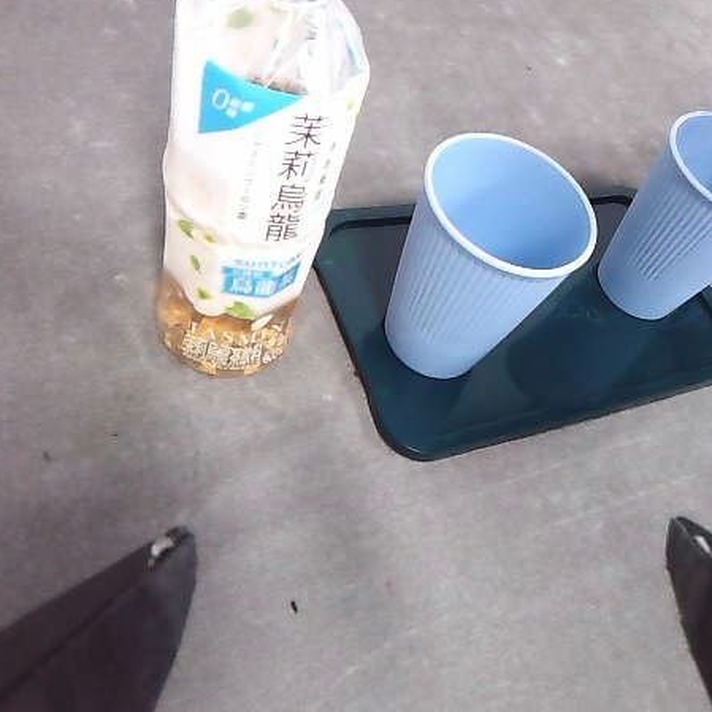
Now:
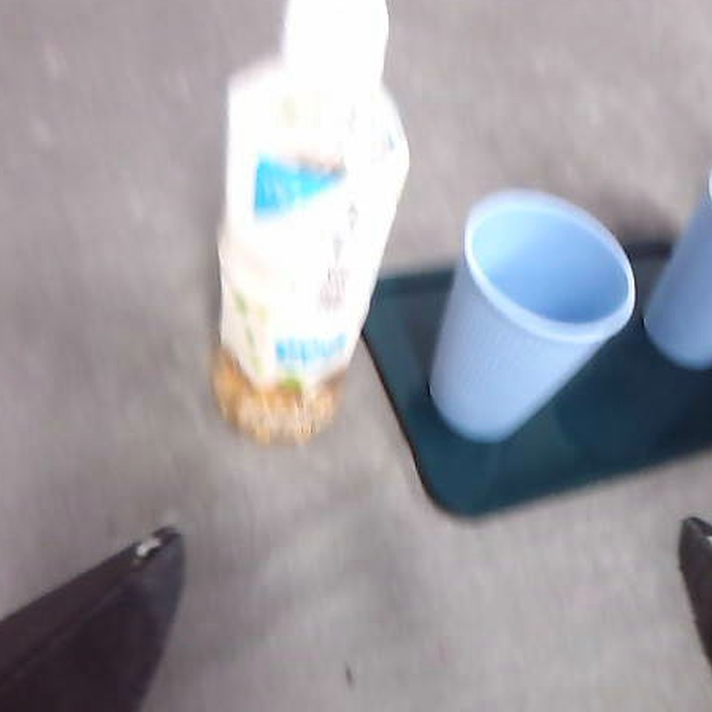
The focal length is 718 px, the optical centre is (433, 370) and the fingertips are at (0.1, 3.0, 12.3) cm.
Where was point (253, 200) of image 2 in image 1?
[200, 116]
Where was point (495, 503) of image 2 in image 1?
[446, 441]
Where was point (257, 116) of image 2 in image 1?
[208, 26]
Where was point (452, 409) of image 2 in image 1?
[406, 345]
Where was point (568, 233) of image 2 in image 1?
[530, 171]
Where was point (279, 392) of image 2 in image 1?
[226, 320]
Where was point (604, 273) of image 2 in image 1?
[566, 214]
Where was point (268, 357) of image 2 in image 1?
[215, 284]
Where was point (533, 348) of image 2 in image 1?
[491, 283]
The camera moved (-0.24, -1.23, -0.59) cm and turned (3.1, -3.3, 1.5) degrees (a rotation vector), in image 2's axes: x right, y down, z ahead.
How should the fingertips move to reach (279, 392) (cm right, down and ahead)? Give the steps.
Match in image 1: (226, 320)
Lens distortion: small
With the camera's turn undone = (226, 320) rotated by (-3.1, 3.3, -1.5) degrees = (270, 364)
Shift in y = 364 - 392 = -28 px
Pixels from centre = 364 - 370 = -6 px
Depth = (focal length * move down - pixels from centre * move ahead) / shift = (718 * (-1.23) - (-6) * (-0.59)) / (-28) = (-883.14 - 3.54) / (-28) = -886.68 / (-28) = 31.7 cm
Right of the camera = (x - centre x) * depth / focal length = (279 - 433) * 31.7 / 718 = -6.8 cm
Down from the camera = (y - centre y) * depth / focal length = (392 - 370) * 31.7 / 718 = 1.0 cm
Offset = (right, down, depth) - fingertips = (-6.8, 1.0, 31.7) - (0.1, 3.0, 12.3) = (-6.9, -2.0, 19.4) cm
If I closed now, would that point be between the fingertips? no
